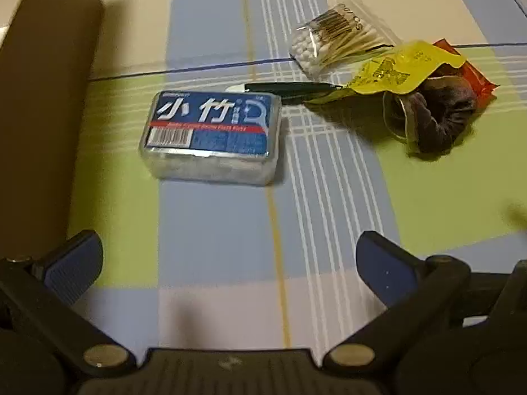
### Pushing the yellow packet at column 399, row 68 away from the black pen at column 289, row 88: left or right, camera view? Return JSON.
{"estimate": "right"}

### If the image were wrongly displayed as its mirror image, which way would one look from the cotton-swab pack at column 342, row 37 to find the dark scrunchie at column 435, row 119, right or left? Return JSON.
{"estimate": "left"}

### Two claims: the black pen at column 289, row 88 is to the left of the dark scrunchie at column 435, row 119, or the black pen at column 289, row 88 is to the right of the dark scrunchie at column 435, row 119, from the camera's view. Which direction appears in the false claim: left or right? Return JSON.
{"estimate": "right"}

